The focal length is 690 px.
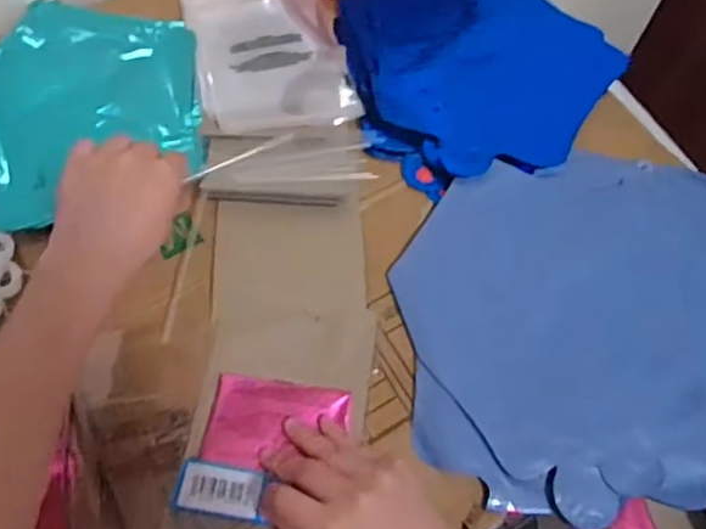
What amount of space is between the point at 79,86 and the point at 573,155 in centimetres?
43.7

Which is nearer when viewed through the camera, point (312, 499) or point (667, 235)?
point (312, 499)

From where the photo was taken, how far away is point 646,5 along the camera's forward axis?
134.1 centimetres

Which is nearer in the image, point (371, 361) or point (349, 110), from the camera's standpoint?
point (371, 361)

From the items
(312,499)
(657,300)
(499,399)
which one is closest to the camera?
(312,499)

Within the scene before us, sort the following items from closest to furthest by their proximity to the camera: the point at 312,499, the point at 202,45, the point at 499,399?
1. the point at 312,499
2. the point at 499,399
3. the point at 202,45

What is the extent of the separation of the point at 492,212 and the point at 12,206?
38.0cm

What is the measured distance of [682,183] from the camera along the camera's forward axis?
588 mm

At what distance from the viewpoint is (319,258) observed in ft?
1.735

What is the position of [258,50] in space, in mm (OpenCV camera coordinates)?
(-86, -197, 612)

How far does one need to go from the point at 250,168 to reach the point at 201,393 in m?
0.177

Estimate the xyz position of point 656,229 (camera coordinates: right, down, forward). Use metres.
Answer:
(0.250, -0.030, 0.567)

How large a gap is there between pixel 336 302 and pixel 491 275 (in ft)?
0.406

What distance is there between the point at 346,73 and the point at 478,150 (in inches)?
5.55

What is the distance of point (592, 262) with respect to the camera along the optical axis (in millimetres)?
556

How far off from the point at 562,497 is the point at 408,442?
0.106m

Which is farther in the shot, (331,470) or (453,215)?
(453,215)

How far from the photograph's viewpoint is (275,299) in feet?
1.686

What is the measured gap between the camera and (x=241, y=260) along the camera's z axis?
20.58 inches

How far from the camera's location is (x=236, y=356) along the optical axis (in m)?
0.499

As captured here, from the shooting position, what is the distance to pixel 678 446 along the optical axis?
0.497 meters

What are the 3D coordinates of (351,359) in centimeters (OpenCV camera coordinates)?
(-0.1, 6.6, 50.4)

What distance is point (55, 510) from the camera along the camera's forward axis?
0.455 m
